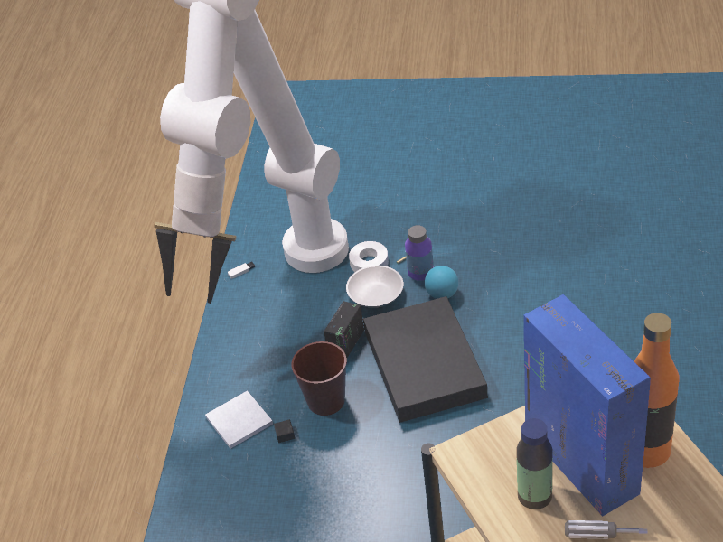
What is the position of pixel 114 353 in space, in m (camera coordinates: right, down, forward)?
(-0.580, 0.194, 2.983)

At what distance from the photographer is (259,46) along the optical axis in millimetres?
1833

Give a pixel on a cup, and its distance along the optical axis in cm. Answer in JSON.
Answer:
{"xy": [321, 369], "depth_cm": 199.9}

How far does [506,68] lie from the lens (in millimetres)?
3628

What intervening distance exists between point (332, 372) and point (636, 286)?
0.533 m

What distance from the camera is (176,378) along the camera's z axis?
2.907 metres

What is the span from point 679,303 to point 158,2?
2.482 metres

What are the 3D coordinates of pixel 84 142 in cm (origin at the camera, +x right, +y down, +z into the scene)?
(-77.9, -36.2, 358.0)

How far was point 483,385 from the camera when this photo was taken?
1.951 m

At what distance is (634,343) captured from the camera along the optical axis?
2024mm

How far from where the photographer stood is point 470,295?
2.136 meters

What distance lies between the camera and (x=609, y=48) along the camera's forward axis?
11.964 ft

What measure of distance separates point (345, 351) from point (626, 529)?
671 millimetres

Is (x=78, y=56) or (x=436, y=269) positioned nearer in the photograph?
(x=436, y=269)

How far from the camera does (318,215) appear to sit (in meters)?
2.154

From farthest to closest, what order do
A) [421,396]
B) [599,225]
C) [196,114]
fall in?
[599,225]
[421,396]
[196,114]

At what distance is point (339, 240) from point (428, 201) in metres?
0.204

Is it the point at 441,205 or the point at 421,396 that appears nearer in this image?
the point at 421,396
